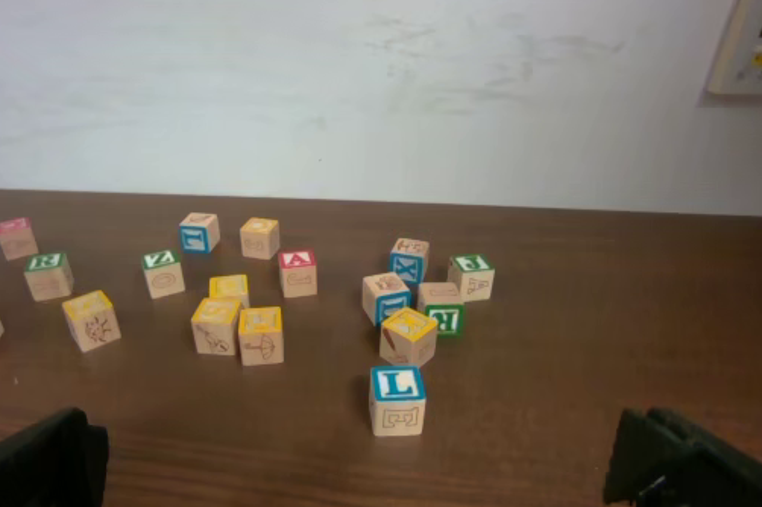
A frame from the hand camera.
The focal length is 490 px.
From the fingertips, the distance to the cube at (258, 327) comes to 27 cm.
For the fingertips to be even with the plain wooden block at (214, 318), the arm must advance 24 cm.
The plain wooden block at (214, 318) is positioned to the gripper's left.
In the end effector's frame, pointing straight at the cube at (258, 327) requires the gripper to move down.
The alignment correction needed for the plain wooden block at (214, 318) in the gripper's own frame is 9 cm left and 12 cm down.
